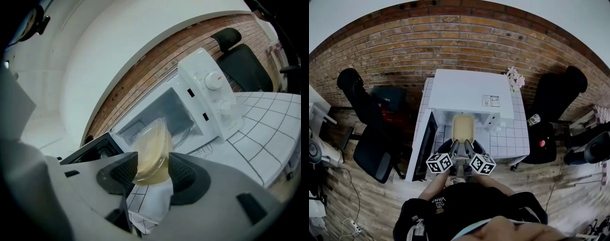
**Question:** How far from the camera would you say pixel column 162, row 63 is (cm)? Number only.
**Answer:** 54.5

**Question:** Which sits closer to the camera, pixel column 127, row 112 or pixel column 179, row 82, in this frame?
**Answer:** pixel column 179, row 82

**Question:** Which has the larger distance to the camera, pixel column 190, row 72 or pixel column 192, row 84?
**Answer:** pixel column 192, row 84

